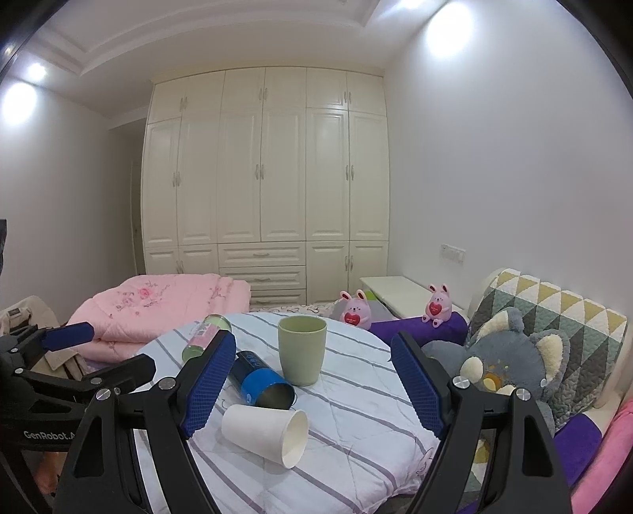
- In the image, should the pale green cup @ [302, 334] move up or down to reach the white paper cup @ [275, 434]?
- down
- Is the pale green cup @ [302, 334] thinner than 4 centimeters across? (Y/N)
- N
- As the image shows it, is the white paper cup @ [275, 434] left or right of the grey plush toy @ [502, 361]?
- left
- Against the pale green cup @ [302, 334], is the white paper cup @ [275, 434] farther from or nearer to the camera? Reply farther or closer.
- closer
